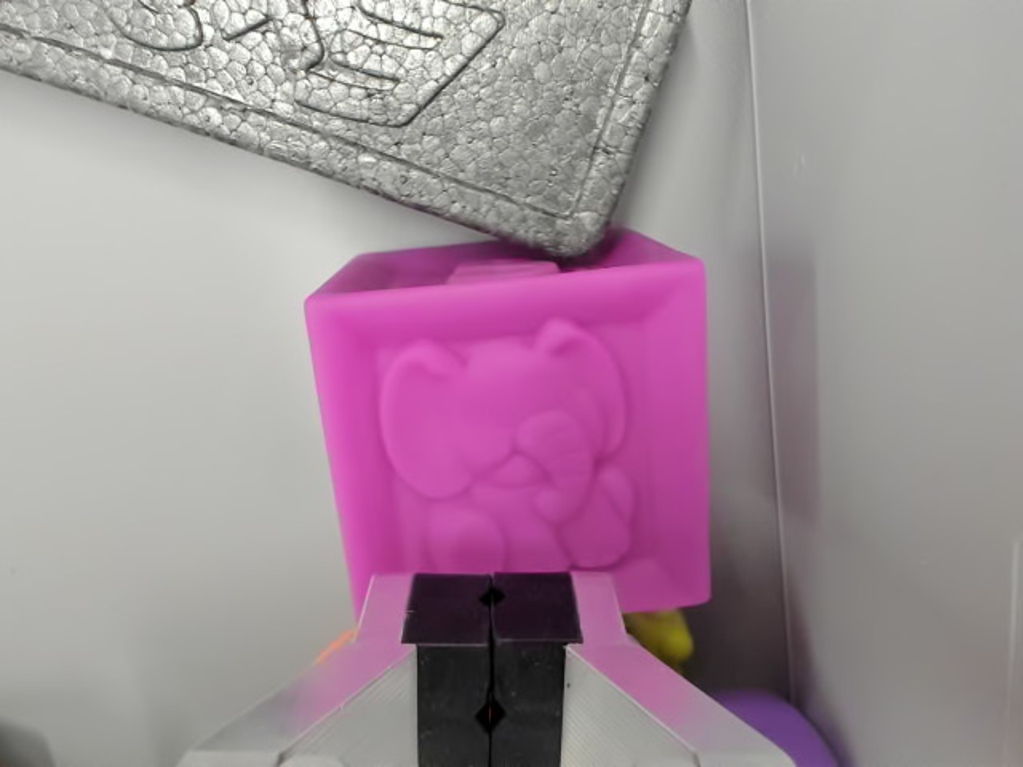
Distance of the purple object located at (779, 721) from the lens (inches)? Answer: 5.9 inches
